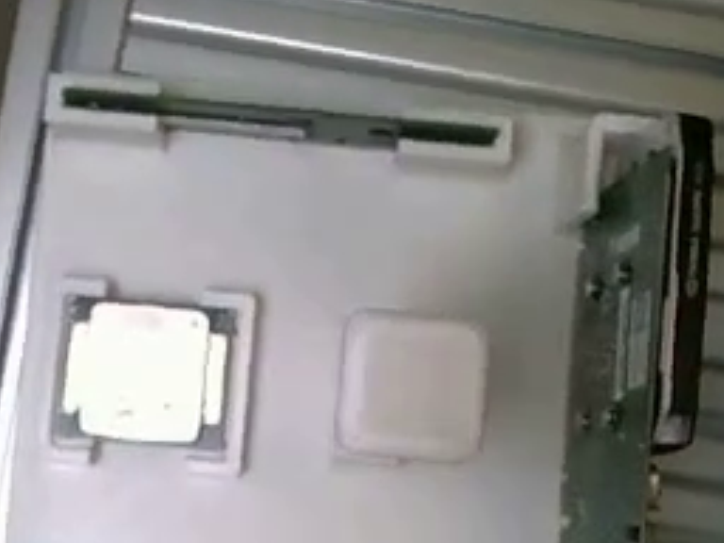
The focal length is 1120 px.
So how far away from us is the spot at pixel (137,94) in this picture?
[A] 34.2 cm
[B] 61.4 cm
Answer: [A]
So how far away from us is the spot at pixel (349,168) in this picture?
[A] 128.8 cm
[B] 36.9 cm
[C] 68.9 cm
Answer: [B]
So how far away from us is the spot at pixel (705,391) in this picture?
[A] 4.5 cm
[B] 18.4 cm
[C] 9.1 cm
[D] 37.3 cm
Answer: [D]
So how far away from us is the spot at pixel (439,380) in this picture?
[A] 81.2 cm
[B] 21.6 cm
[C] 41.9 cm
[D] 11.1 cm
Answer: [B]
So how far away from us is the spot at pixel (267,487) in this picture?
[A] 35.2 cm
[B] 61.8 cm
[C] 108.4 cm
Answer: [A]
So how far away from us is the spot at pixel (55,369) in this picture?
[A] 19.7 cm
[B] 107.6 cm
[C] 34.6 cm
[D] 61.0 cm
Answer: [C]
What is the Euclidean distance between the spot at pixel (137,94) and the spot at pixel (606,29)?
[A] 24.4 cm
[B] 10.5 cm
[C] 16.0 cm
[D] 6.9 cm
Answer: [C]
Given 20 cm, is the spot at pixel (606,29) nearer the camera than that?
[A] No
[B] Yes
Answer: [A]
